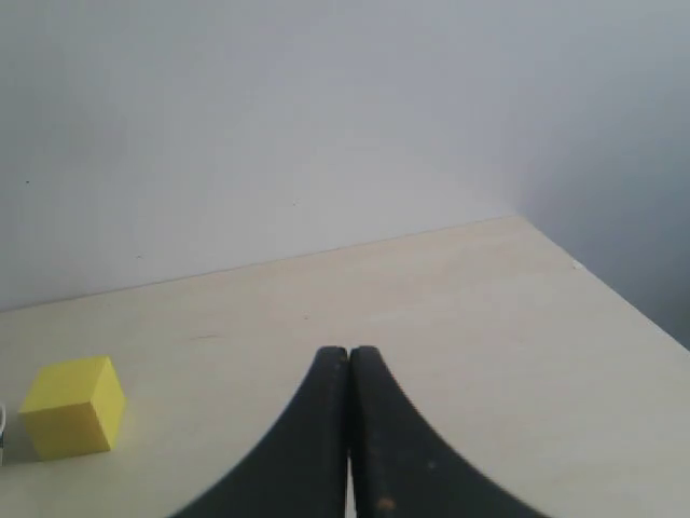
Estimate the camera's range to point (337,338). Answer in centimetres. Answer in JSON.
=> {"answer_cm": 57.4}
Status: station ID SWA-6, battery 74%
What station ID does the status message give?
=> The station ID is SWA-6.
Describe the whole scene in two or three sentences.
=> A pale, wood-coloured surface runs back to a plain light grey wall, which is darker on the right. A yellow block sits on the left side of the surface, next to a white and dark object cut off by the left edge. Dark gripper fingers come up from the bottom centre, and the rest of the surface is mostly clear.
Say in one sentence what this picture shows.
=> A yellow block sits on a pale wooden surface, with a dark gripper reaching in from the bottom of the view.
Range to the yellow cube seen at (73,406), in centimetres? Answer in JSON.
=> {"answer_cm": 44.2}
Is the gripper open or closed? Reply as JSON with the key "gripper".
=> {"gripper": "closed"}
